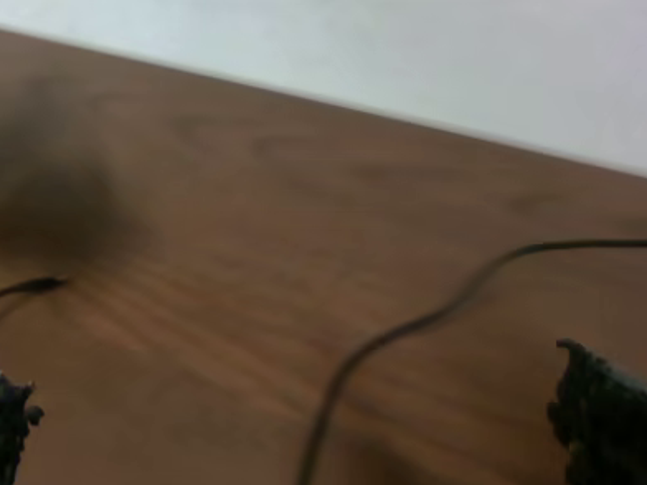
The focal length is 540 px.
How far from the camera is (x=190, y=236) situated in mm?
419

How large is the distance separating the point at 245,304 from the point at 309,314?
0.149 feet

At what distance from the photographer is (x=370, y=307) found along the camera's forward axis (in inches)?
14.96

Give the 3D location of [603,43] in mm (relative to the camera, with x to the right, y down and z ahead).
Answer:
(234, -168, 465)

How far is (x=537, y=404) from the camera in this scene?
335mm

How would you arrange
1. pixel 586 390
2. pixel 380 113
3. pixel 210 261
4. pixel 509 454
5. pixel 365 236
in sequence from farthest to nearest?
pixel 380 113
pixel 365 236
pixel 210 261
pixel 509 454
pixel 586 390

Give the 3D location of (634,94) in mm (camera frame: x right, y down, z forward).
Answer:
(269, -129, 485)

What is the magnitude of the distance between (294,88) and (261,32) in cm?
7.0

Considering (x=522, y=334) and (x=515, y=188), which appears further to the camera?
(x=515, y=188)

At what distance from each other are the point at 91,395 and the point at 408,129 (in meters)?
0.380

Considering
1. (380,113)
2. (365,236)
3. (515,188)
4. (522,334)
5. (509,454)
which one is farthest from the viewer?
(380,113)

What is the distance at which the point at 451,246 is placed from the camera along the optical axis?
42.6 centimetres

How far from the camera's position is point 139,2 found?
1.897 ft

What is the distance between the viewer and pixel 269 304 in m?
0.375

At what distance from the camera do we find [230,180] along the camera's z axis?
470mm

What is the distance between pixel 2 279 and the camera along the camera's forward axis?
0.376 m

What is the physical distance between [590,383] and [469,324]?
293 mm

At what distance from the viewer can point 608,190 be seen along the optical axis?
488 mm

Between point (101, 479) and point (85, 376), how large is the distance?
6.7cm

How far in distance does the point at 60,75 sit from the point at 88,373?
41.6cm

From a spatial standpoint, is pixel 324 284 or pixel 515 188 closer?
pixel 324 284

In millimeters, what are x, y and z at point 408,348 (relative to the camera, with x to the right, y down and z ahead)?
(54, 69, 357)

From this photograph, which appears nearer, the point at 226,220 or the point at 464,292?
the point at 464,292
